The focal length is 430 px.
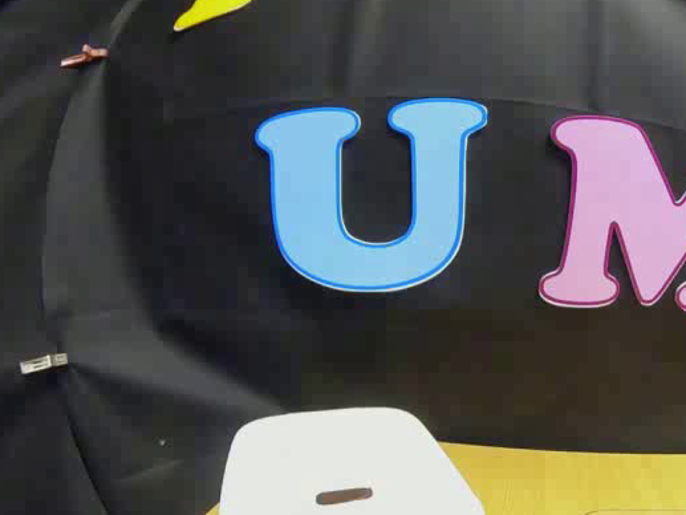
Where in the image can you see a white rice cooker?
(349, 514)

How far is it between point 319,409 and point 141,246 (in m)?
0.494

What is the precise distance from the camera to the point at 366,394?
691mm

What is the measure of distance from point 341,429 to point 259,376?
12.76 inches

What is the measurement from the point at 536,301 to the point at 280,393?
494mm

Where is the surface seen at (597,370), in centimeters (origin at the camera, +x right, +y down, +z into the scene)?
(38.5, 18.7, 54.0)

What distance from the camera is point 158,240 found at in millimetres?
753

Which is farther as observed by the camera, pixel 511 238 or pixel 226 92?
pixel 226 92

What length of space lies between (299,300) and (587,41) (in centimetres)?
60.9

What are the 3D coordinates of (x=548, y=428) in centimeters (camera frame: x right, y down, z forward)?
(34.0, 32.2, 59.8)

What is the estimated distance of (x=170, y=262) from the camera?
75.4 centimetres

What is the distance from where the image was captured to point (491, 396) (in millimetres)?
618

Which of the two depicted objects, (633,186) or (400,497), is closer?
(400,497)

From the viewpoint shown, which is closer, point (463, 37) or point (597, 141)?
point (597, 141)

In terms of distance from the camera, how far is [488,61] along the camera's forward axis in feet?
1.653

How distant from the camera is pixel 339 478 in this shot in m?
0.357

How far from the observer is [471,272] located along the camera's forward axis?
0.571 metres

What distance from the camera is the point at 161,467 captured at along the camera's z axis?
29.31 inches
